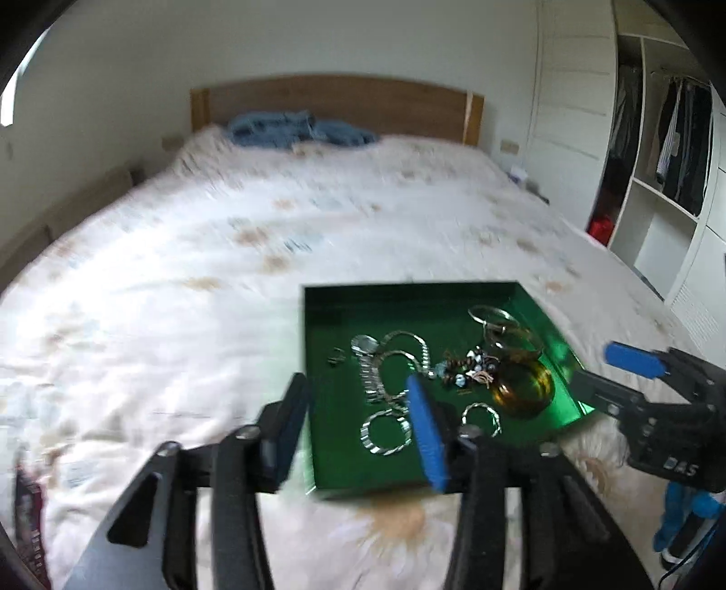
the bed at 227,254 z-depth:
421 mm
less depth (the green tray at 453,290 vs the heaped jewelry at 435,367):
the heaped jewelry
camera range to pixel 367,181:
833 mm
